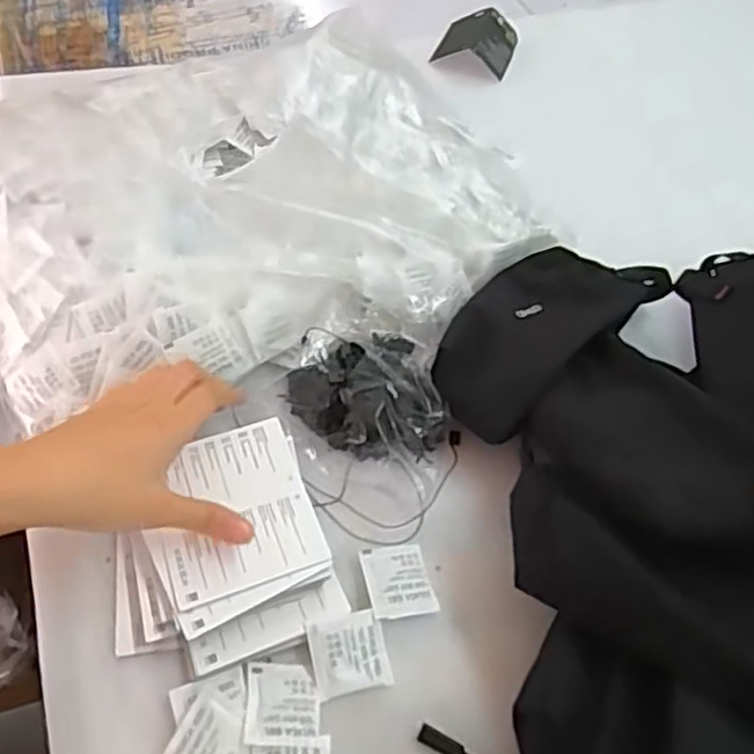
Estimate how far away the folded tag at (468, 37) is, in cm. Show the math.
Edge pixels: (445, 31), (515, 50)
Physical span ~ 8.0 cm
Apparent span = sqrt((515 - 445)**2 + (50 - 31)**2) = 73 px
Focal length ~ 760 px
Distance from the camera = focal length * physical span / apparent span = 760 * 8.0 / 73 = 83.3 cm
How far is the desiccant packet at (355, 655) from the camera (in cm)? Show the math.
Edge pixels: (342, 616), (361, 691)
Physical span ~ 4.3 cm
Apparent span = sqrt((361 - 342)**2 + (691 - 616)**2) = 77 px
Distance from the camera = focal length * physical span / apparent span = 760 * 4.3 / 77 = 42.4 cm
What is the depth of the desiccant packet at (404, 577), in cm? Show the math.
Edge pixels: (389, 546), (408, 618)
Physical span ~ 4.4 cm
Apparent span = sqrt((408 - 389)**2 + (618 - 546)**2) = 74 px
Distance from the camera = focal length * physical span / apparent span = 760 * 4.4 / 74 = 45.2 cm
